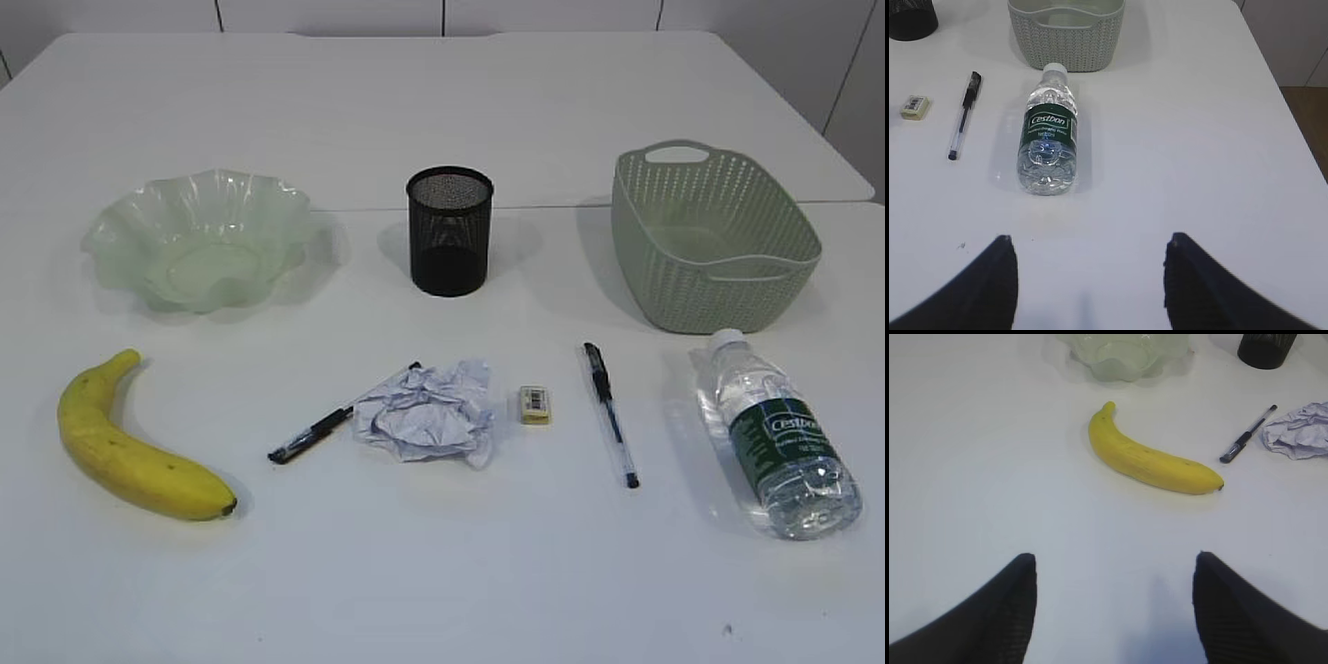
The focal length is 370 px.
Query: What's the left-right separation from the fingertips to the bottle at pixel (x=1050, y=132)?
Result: left by 35 millimeters
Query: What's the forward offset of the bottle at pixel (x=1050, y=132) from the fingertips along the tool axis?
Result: around 254 millimeters
